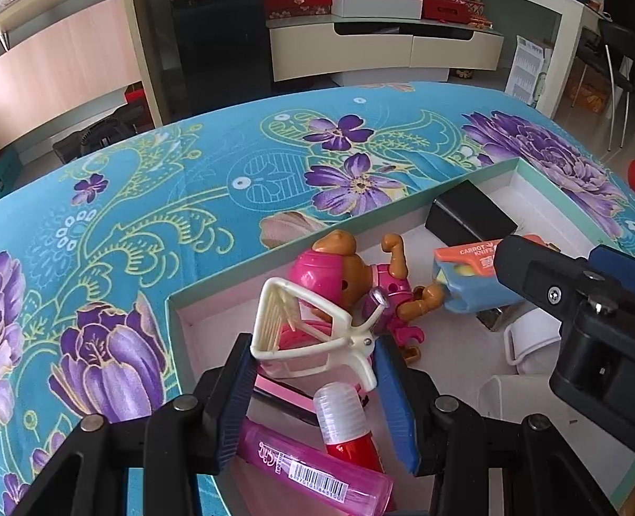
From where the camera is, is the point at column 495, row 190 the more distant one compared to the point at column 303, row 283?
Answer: Yep.
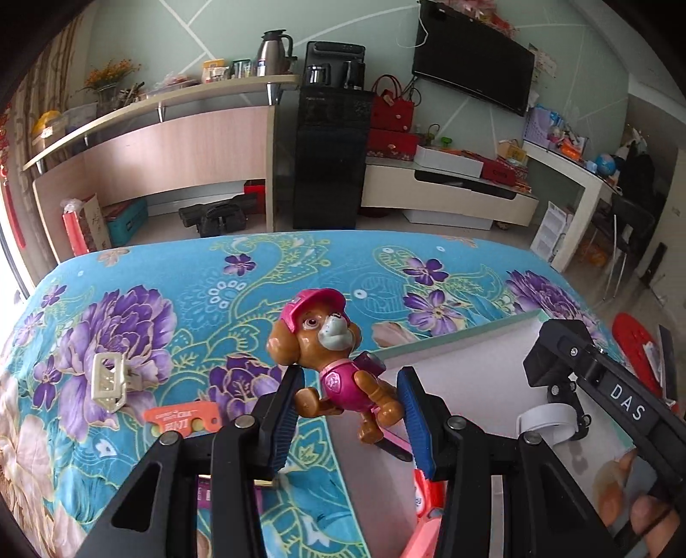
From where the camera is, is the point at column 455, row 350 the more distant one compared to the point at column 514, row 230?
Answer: Nope.
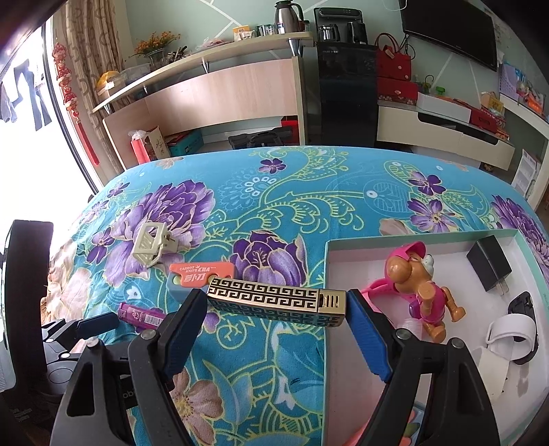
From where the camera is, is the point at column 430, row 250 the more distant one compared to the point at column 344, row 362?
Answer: Yep.
